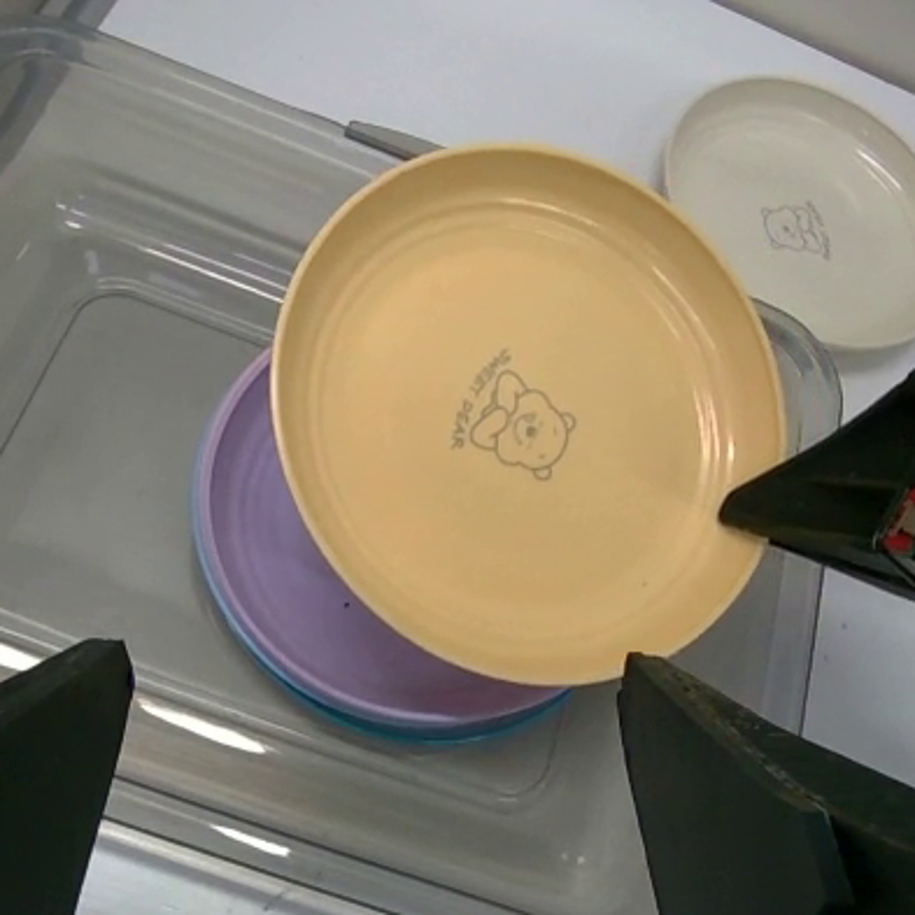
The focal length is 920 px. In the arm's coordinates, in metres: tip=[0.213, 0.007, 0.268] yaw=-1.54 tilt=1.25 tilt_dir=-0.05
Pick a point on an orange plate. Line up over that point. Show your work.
Orange plate: at (527, 389)
Where the gripper would land: (255, 818)
Error right in the image ≈ 0.083 m
Error up in the image ≈ 0.146 m
Image right, in the arm's axes = (cos(yaw), sin(yaw)) = (cos(-1.54), sin(-1.54)) = (0.031, -1.000)
Image up, in the arm's axes = (-sin(yaw), cos(yaw)) = (1.000, 0.031)
Move = error right · image right + error up · image up = 0.083 · (0.031, -1.000) + 0.146 · (1.000, 0.031) = (0.149, -0.078) m
New position = tip + move = (0.213, 0.007) + (0.149, -0.078) = (0.362, -0.071) m
Distance to move = √(0.149² + (-0.078)²) = 0.168 m
Lined up already (within 0.02 m)? 0.168 ≥ 0.02, so no
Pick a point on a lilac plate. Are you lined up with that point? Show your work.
Lilac plate: at (294, 611)
Where the gripper would land: (255, 818)
Error right in the image ≈ 0.009 m
Error up in the image ≈ 0.081 m
Image right, in the arm's axes = (cos(yaw), sin(yaw)) = (cos(-1.54), sin(-1.54)) = (0.031, -1.000)
Image up, in the arm's axes = (-sin(yaw), cos(yaw)) = (1.000, 0.031)
Move = error right · image right + error up · image up = 0.009 · (0.031, -1.000) + 0.081 · (1.000, 0.031) = (0.081, -0.006) m
New position = tip + move = (0.213, 0.007) + (0.081, -0.006) = (0.294, 0.001) m
Distance to move = √(0.081² + (-0.006)²) = 0.081 m
Lined up (within 0.02 m)? 0.081 ≥ 0.02, so no
